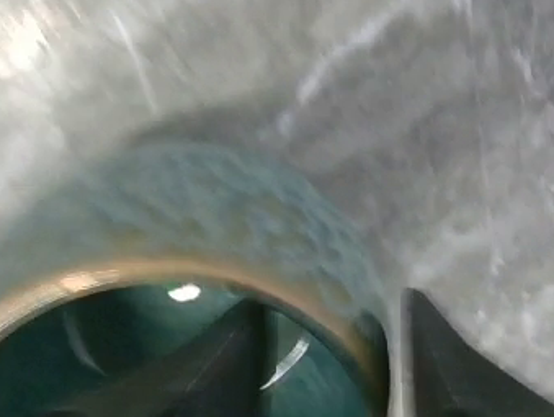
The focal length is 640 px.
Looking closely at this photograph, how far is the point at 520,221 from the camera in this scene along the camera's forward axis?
0.677ft

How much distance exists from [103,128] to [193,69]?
3.1 centimetres

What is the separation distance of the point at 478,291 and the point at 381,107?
0.240 feet

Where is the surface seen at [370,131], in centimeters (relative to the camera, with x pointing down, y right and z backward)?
(-2.3, 2.9, -19.5)

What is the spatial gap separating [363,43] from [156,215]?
0.082 meters

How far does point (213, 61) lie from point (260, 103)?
0.058 feet

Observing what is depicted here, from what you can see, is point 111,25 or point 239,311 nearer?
point 239,311

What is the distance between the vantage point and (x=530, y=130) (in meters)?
0.196

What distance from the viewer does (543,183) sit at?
0.664 ft

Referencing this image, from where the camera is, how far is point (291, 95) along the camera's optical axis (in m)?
0.191

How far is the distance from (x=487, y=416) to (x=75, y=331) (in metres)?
0.143

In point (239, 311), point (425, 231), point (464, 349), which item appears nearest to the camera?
point (464, 349)

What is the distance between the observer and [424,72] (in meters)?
0.189

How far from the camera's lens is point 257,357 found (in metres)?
0.128

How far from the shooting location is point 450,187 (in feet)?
0.661

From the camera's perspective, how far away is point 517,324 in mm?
219

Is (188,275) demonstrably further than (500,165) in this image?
No

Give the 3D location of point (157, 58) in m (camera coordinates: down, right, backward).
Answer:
(-0.042, -0.033, -0.186)

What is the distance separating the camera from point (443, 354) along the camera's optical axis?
9.9 cm

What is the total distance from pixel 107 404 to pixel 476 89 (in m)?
0.149

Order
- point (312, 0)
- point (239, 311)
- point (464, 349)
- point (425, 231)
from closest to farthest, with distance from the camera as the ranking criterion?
point (464, 349)
point (239, 311)
point (312, 0)
point (425, 231)

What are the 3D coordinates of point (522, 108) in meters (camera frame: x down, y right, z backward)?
(-0.031, 0.077, -0.194)

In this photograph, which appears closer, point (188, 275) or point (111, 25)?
point (188, 275)
